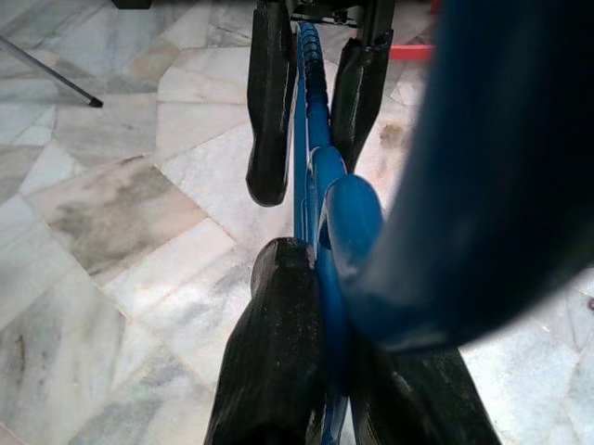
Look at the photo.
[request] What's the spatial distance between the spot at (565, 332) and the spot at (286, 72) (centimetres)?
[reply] 92.9 cm.
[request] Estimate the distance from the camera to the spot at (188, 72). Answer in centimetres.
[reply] 121.1 cm.
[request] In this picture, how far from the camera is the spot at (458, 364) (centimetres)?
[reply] 7.1 cm.
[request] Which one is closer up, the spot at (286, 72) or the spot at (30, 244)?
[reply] The spot at (286, 72).
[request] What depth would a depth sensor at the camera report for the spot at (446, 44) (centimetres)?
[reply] 6.1 cm.
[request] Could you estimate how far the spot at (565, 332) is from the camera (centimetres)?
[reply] 80.8 cm.
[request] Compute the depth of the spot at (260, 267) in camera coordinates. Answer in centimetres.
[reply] 8.6 cm.
